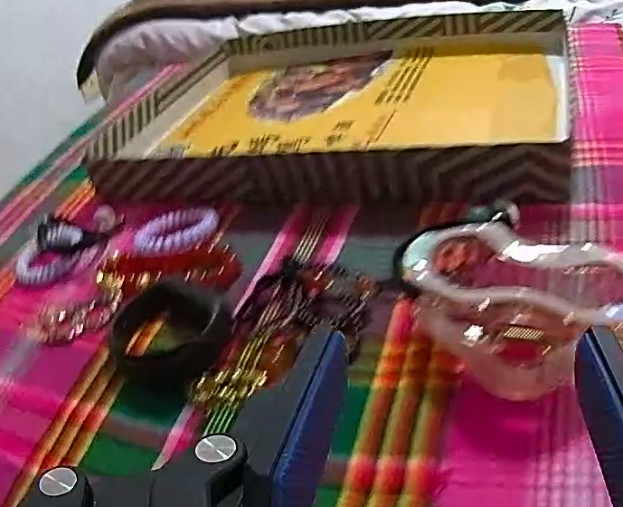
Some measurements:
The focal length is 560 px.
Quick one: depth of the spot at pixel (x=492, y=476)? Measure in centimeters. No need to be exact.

The spot at pixel (x=492, y=476) sits 16 cm from the camera.

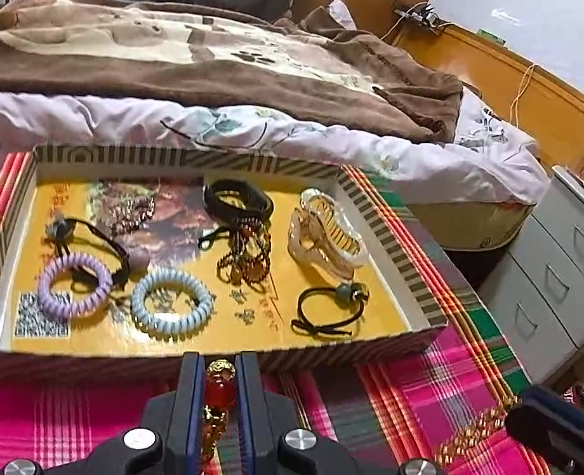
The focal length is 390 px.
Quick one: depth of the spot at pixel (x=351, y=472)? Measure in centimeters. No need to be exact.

The spot at pixel (x=351, y=472) sits 7 cm from the camera.

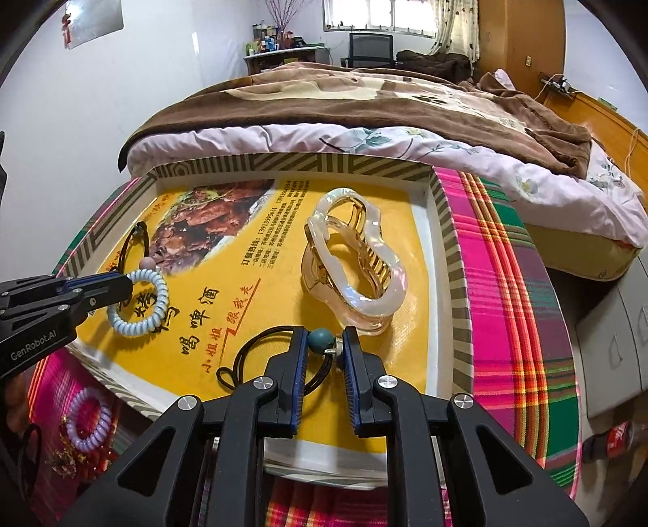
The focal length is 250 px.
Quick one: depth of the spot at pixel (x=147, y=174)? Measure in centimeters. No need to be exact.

The spot at pixel (x=147, y=174) sits 24 cm from the camera.

